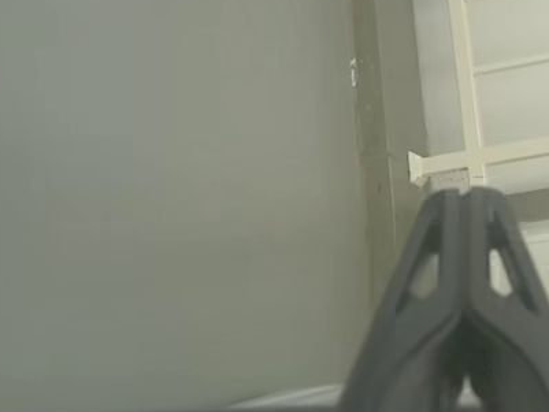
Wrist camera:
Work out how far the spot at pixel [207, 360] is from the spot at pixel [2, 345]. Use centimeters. 30.0 cm.
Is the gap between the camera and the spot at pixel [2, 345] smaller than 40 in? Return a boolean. True
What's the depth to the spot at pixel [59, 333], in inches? 30.6 in.
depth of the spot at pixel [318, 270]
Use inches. 48.2 in.
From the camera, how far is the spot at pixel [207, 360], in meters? 0.965 m.
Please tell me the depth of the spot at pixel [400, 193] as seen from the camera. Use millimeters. 1309 mm.
